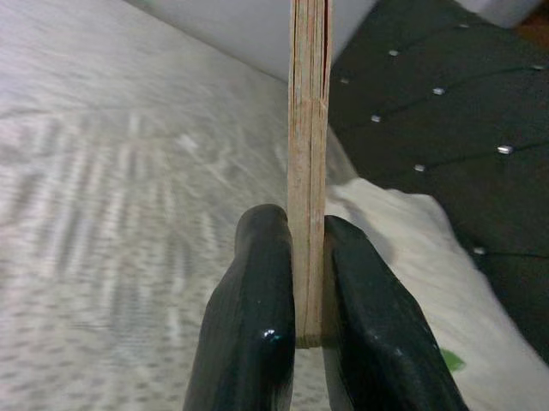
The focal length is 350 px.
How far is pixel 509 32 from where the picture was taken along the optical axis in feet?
2.893

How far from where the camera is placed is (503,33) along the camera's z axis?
0.887 m

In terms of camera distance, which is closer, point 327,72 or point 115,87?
point 327,72

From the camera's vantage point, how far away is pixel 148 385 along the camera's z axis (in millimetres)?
381

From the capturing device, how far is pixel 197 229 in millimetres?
586

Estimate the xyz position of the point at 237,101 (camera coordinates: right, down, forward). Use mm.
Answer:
(-126, -309, 1033)

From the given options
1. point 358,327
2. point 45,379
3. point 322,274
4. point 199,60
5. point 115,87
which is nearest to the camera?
point 358,327

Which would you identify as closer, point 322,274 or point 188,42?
point 322,274

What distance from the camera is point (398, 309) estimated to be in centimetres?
6.3

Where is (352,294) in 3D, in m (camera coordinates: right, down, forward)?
(0.014, 0.017, 0.065)

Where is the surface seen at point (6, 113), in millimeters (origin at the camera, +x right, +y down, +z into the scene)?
(-419, -141, 532)

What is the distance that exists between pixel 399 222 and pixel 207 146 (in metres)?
0.441

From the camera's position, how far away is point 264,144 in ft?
3.078

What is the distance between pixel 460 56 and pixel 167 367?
1.011 meters

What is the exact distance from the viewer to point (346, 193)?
798 mm

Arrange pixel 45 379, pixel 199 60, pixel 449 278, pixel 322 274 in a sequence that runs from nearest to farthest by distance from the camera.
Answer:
pixel 322 274, pixel 45 379, pixel 449 278, pixel 199 60

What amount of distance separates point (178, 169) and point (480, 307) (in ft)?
1.926

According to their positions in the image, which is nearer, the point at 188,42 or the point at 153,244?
the point at 153,244

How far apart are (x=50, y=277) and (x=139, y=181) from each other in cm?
22.3

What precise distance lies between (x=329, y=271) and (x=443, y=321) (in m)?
0.555

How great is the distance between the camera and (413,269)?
0.613 metres

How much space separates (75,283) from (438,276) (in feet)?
1.826

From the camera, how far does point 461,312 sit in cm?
56.3
